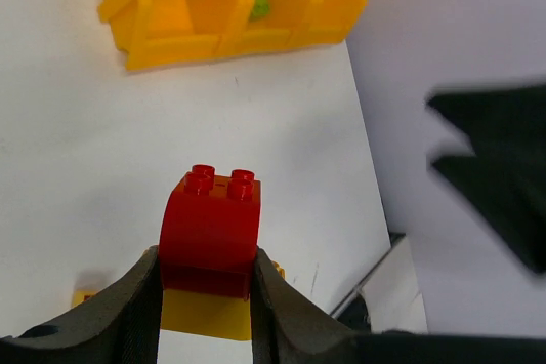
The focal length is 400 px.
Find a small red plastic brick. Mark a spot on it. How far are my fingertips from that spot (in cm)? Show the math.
Where the fingertips would meet: at (207, 253), depth ≈ 14.9 cm
Small red plastic brick: at (208, 239), depth ≈ 13.2 cm
Ahead = object depth - fingertip depth = 13.2 - 14.9 = -1.7 cm
Right of the fingertips ≈ 0.1 cm
Down from the fingertips ≈ -0.7 cm
Total distance = √(ahead² + right² + down²) = √((-1.7)² + 0.1² + (-0.7)²) = 1.8 cm
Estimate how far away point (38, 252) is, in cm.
33.9
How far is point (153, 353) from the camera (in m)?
0.117
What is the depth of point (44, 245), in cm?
34.2
